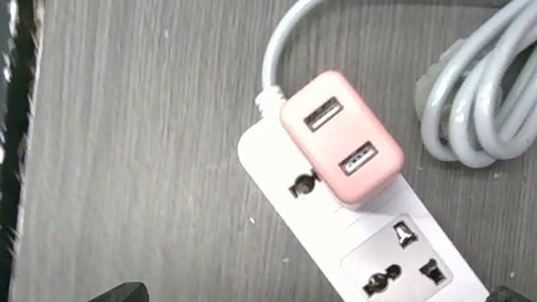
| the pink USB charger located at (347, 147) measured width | 2.5 cm |
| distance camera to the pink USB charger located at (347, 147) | 18.2 cm |
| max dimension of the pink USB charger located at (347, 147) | 4.0 cm |
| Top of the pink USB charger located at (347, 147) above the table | 7.8 cm |
